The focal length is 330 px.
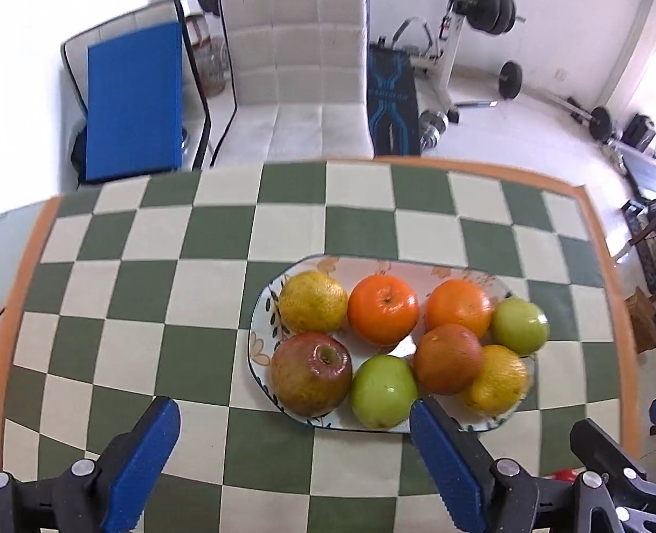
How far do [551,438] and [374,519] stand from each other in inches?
8.17

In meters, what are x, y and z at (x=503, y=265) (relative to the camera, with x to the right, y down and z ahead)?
(0.205, -0.006, 0.349)

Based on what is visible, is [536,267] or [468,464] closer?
[468,464]

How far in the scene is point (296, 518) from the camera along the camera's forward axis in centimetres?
22.4

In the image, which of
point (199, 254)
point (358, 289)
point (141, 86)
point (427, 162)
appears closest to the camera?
point (358, 289)

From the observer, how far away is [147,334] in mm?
297

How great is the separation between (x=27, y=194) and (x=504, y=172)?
105.6 cm

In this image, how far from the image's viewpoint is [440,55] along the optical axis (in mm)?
1591

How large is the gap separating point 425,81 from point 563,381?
2046mm

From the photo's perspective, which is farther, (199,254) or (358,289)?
(199,254)

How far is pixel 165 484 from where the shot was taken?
0.229 m

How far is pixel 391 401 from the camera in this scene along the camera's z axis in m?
0.224

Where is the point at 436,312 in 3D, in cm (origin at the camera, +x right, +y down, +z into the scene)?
(9.4, 3.7, 27.2)

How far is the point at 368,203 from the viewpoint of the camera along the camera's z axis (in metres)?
0.378

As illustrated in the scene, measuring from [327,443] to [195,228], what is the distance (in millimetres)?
270

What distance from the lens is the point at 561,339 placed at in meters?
0.309

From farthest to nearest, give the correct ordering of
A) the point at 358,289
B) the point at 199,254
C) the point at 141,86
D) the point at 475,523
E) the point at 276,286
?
the point at 141,86
the point at 199,254
the point at 276,286
the point at 358,289
the point at 475,523

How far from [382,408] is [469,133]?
5.717 ft

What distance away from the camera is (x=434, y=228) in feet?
1.202

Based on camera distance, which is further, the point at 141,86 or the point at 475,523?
the point at 141,86

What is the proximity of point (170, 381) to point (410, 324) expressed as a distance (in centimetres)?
22.9

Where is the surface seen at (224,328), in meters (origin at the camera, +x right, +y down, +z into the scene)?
(-0.100, 0.059, 0.304)

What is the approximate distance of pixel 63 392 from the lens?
10.19 inches
